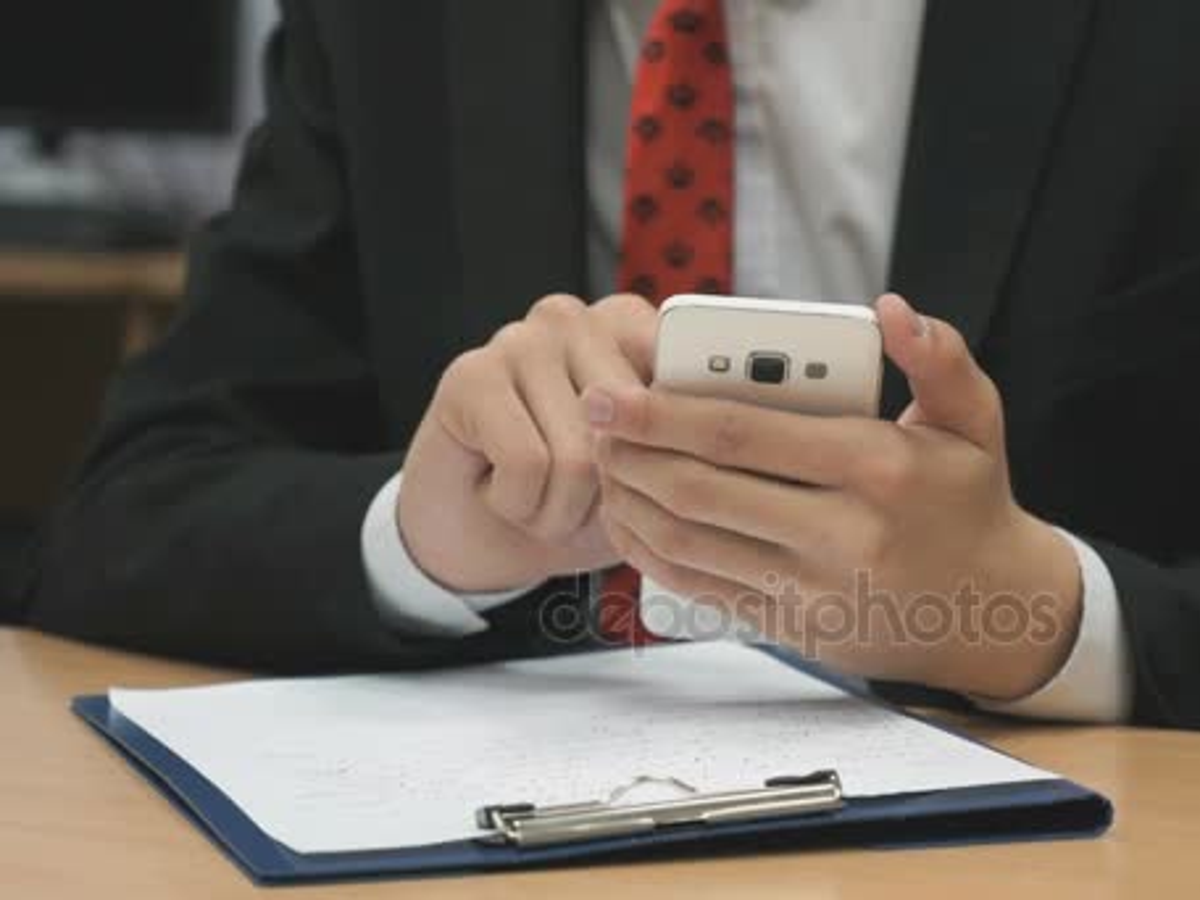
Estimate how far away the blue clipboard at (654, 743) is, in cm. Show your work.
Edge pixels: (74, 703), (1110, 821)
Physical span ≈ 27.7 cm
Span in pixels = sqrt((1110 - 74)^2 + (821 - 703)^2) = 1043 px
Focal length ≈ 4020 px
Depth = focal length * physical span / span in pixels = 4020 * 27.7 / 1043 = 106.8 cm
